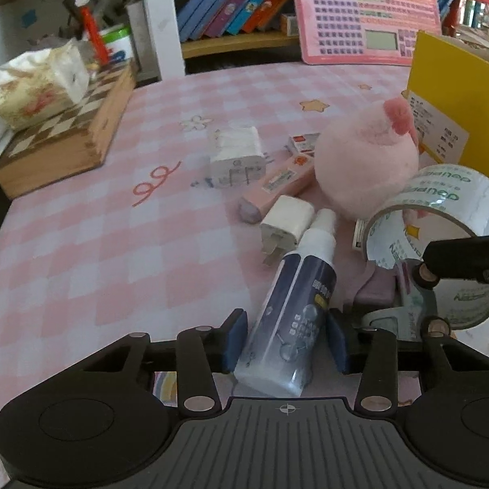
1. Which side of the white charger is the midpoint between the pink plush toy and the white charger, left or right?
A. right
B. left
A.
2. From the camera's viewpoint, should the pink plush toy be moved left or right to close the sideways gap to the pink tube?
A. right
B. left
B.
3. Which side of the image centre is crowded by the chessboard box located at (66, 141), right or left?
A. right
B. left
B.
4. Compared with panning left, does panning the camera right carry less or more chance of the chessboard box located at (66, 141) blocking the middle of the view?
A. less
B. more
A.
